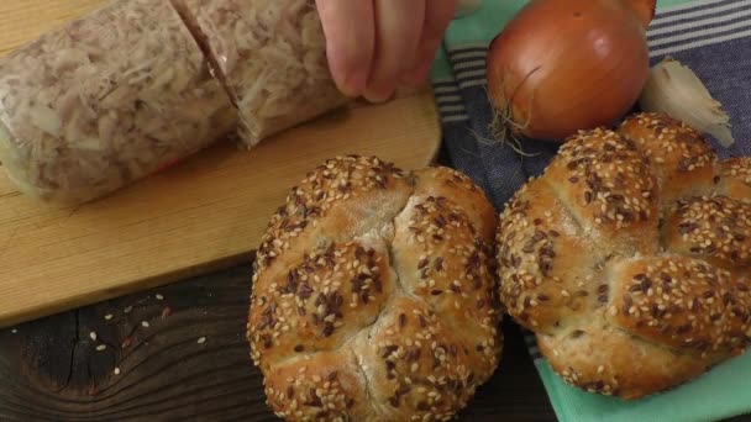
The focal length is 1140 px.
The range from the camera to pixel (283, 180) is 0.502 metres.
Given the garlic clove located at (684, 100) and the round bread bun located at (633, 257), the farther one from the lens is the garlic clove.
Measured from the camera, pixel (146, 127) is 0.476 metres away.
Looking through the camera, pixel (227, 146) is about 0.512 metres away.
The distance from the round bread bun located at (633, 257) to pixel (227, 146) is 0.190 metres.
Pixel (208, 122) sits 0.489 metres from the camera.
